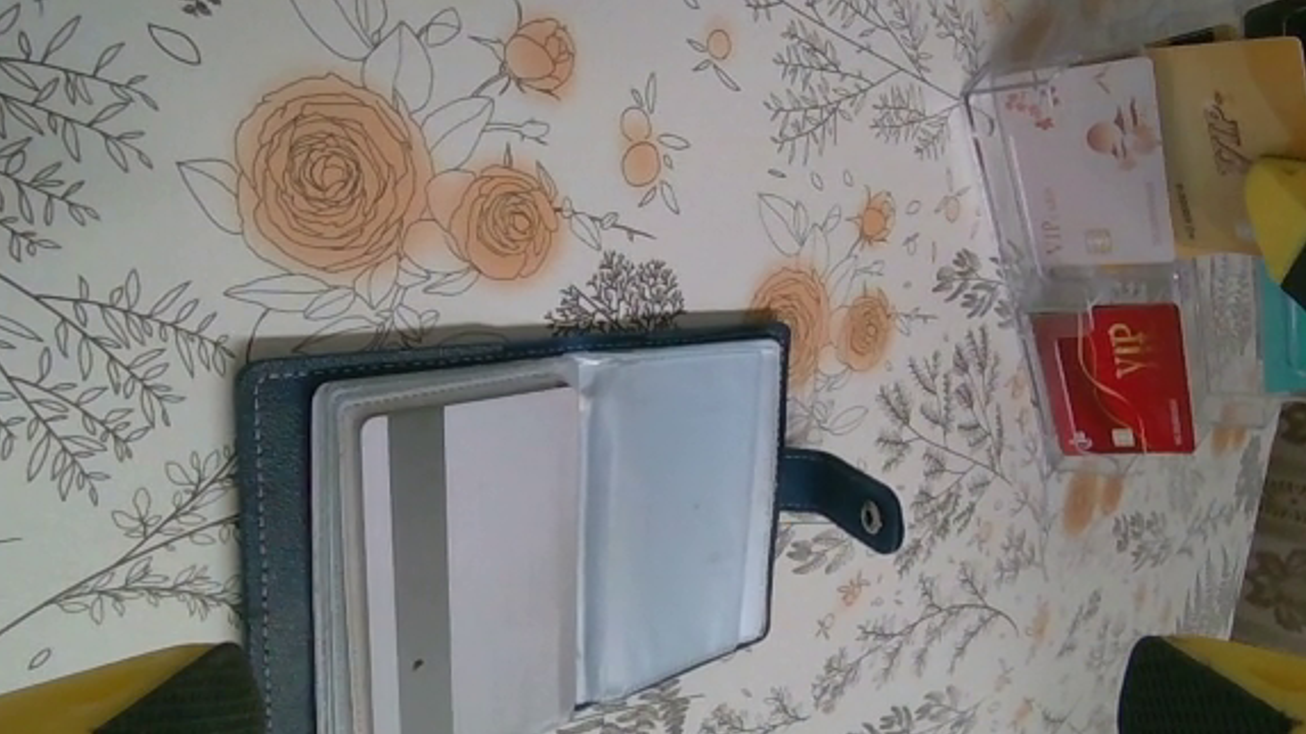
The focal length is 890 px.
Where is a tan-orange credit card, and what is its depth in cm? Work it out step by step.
Location: (1234, 94)
Endpoints: (1224, 41), (1252, 251)
Size in pixels = sqrt((1252 - 1224)^2 + (251 - 41)^2) = 212 px
Actual size ≈ 7.8 cm
Distance = focal length * actual size / size in pixels = 890 * 7.8 / 212 = 32.7 cm
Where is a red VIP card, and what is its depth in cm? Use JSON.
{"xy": [1115, 372], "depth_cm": 38.3}
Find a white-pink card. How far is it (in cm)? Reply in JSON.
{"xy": [1081, 128], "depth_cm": 32.8}
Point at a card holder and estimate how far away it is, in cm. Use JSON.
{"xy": [630, 491], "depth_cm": 23.2}
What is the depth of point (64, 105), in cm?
14.7
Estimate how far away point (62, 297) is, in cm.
15.1
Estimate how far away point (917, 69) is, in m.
0.303
